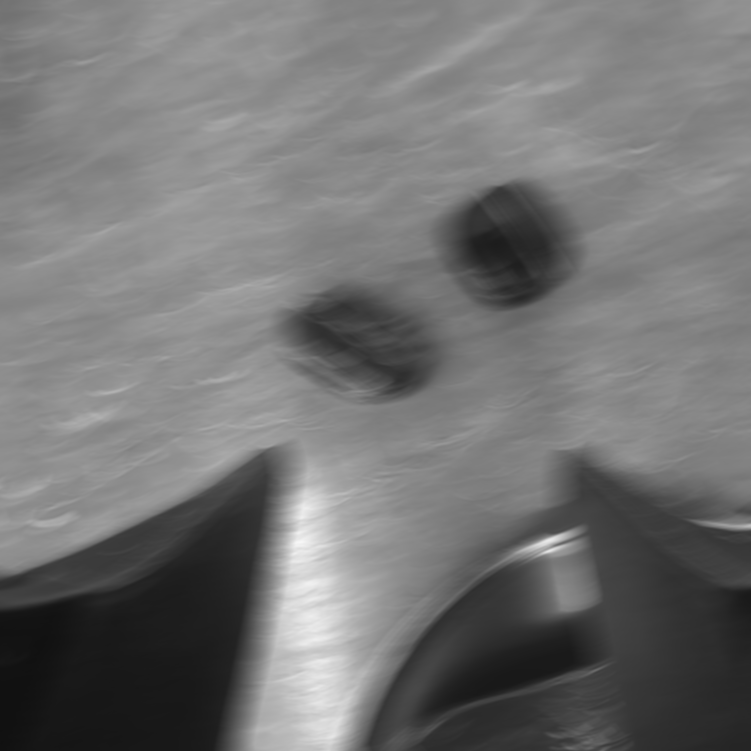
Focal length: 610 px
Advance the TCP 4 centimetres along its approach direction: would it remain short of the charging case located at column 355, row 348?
Yes.
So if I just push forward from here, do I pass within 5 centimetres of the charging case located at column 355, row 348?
No.
